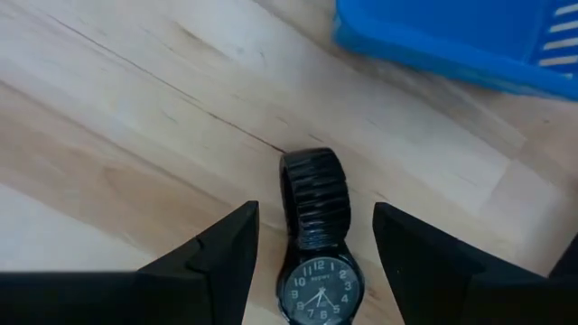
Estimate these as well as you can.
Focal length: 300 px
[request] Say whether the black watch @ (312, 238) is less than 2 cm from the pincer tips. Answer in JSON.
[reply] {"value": true}
